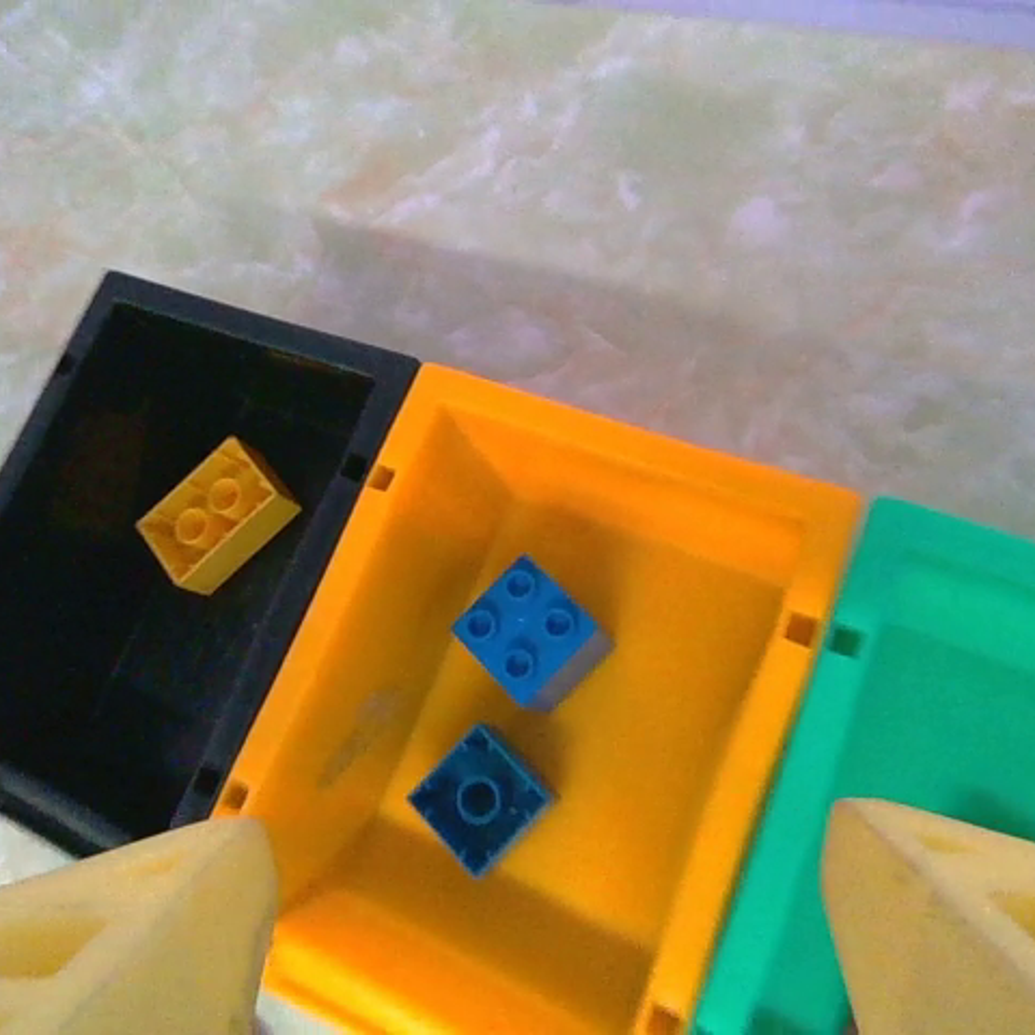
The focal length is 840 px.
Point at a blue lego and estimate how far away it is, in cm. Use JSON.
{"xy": [527, 630], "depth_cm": 24.1}
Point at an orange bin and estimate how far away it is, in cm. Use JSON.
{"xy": [704, 555], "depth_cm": 26.7}
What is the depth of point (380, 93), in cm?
36.7
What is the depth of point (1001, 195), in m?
0.285
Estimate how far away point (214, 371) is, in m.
0.307
